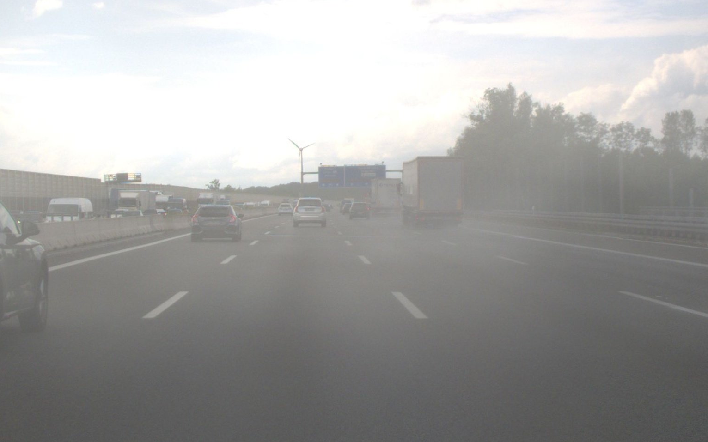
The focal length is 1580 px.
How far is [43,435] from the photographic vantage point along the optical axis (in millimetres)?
10229

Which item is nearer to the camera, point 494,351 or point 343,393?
point 343,393

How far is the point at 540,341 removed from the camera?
1729 cm

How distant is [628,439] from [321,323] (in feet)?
30.8

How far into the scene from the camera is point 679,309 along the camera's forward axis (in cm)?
2206

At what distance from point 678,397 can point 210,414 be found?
3.67m

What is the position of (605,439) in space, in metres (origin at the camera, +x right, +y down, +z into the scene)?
(1.57, 1.36, 9.98)

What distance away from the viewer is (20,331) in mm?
16132

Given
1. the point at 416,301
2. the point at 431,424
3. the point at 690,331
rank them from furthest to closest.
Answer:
the point at 416,301 > the point at 690,331 > the point at 431,424

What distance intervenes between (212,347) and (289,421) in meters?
5.46

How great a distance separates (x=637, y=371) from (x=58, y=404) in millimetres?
5344

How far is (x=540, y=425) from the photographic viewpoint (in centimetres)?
1083

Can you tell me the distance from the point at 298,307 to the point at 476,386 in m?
9.24

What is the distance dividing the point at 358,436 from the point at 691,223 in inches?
2076

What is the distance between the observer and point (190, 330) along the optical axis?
720 inches

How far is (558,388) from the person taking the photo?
1289 centimetres

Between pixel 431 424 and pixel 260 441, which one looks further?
pixel 431 424

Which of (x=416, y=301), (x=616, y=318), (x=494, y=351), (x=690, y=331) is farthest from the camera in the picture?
(x=416, y=301)

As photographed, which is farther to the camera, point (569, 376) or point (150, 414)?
point (569, 376)

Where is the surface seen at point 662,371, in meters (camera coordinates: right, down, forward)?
(2.72, 1.32, 14.03)

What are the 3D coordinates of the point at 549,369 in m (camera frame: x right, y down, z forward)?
(1.75, 1.32, 14.17)

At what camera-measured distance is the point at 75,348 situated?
15822 mm

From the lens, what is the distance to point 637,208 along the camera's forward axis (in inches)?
3141
